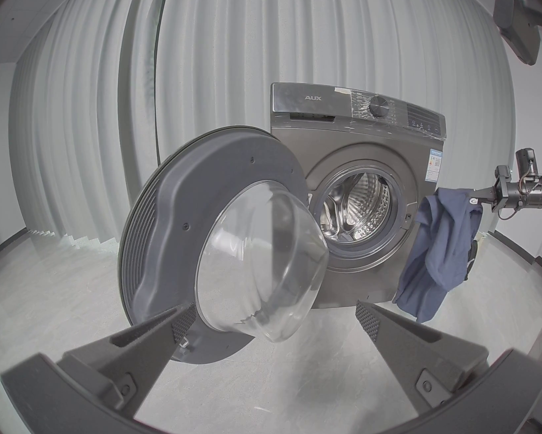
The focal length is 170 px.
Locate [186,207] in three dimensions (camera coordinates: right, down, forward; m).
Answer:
(-0.089, -0.011, 0.169)

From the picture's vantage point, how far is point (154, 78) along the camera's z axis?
0.74 metres

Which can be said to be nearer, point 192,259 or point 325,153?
point 192,259

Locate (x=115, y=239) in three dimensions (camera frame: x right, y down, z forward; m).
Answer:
(-1.226, 0.178, 1.064)

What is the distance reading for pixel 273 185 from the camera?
290 millimetres

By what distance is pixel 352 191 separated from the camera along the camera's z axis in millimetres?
803

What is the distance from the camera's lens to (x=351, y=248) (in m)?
0.62

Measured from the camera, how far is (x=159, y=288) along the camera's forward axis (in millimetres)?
154

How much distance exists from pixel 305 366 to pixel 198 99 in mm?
1398

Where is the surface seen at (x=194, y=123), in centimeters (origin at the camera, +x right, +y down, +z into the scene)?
(-46.1, -56.2, 91.1)

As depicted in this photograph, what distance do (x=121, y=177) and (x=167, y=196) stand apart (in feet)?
3.68

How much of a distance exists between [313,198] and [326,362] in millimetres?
594

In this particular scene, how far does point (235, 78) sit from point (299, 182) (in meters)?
0.87

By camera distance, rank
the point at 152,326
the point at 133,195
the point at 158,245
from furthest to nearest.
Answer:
1. the point at 133,195
2. the point at 158,245
3. the point at 152,326

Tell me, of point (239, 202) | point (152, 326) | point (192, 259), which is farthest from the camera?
point (239, 202)

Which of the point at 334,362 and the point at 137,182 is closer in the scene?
the point at 334,362

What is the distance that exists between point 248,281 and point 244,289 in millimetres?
12

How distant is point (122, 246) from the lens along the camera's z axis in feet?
0.45

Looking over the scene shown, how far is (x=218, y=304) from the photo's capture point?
216mm

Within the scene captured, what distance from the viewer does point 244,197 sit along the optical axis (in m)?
0.24

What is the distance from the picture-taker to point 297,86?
384 millimetres

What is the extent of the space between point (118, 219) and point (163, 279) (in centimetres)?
131.6

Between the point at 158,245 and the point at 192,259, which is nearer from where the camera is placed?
the point at 158,245
